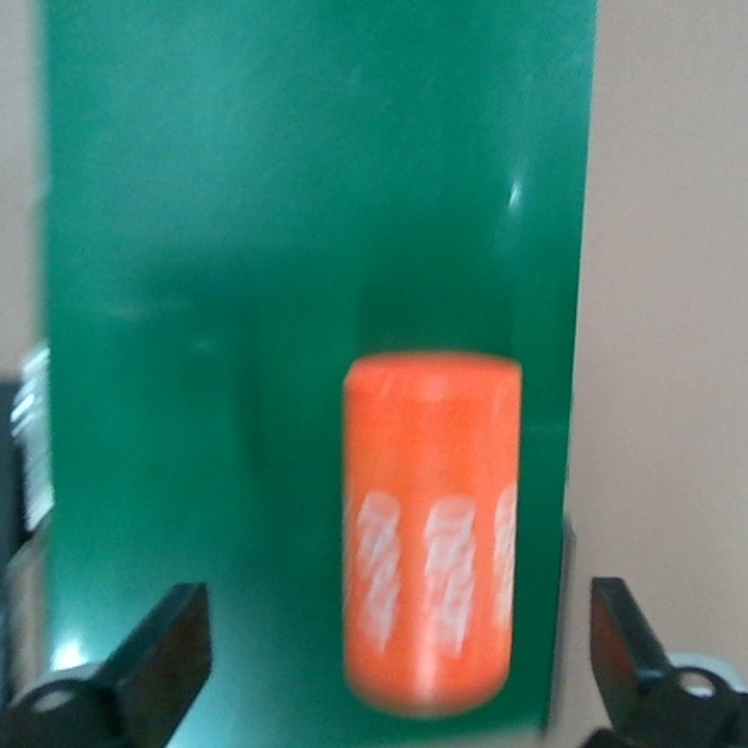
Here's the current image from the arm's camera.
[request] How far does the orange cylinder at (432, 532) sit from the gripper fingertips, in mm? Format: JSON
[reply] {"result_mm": 20}
